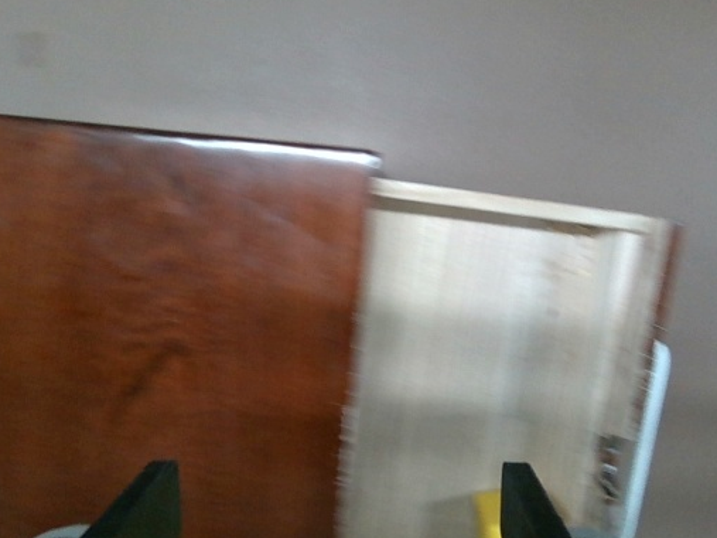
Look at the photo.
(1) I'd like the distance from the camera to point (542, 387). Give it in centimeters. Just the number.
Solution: 40.4
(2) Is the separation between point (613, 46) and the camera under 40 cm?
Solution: No.
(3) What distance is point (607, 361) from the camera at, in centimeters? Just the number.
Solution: 37.3
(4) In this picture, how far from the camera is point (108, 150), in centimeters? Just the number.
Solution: 29.1
